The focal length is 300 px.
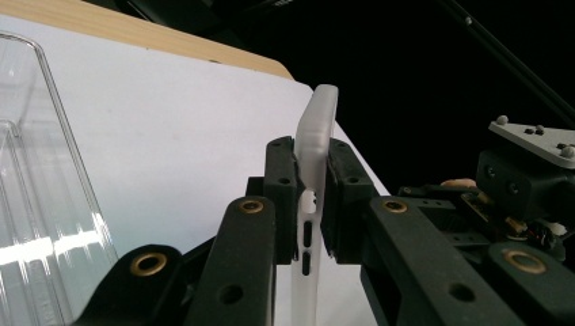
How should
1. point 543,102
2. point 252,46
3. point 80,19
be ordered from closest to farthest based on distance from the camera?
point 80,19 → point 543,102 → point 252,46

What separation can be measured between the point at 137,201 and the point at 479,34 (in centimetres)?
103.5

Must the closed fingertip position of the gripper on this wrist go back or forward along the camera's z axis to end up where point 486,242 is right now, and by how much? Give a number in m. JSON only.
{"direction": "forward", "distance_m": 0.056}

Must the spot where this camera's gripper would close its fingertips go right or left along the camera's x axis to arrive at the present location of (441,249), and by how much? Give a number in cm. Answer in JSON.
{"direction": "right", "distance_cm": 2.2}

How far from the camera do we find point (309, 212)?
0.103 meters

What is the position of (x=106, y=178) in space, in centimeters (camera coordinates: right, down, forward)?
(-14.5, 1.2, 23.5)

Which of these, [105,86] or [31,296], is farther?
[105,86]

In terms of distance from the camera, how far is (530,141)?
0.532ft

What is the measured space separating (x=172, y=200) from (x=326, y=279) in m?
0.189

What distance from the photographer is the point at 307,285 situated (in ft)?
0.376

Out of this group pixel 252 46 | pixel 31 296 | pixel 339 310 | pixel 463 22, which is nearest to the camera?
pixel 31 296

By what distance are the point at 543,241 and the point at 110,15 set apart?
1.672 ft

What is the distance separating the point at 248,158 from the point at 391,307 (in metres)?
0.316

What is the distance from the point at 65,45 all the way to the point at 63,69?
0.036 meters

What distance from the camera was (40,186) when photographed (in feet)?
0.656

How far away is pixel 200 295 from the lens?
0.049 m

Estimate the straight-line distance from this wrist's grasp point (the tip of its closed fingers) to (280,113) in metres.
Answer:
0.398

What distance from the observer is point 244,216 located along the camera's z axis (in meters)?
0.071

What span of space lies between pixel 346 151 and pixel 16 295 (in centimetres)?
19.5

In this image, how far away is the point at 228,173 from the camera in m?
0.331

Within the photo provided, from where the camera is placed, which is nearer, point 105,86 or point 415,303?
point 415,303

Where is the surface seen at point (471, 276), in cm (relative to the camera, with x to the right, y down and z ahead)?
(3.3, 2.0, 5.2)

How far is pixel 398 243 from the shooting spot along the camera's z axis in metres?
0.061

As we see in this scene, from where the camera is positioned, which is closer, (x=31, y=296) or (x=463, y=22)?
(x=31, y=296)

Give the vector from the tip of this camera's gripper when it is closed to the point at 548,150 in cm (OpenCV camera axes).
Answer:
(12.8, -1.4, 4.0)

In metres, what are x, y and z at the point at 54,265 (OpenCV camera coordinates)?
(-0.143, 0.063, 0.180)

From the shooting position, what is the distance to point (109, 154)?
249mm
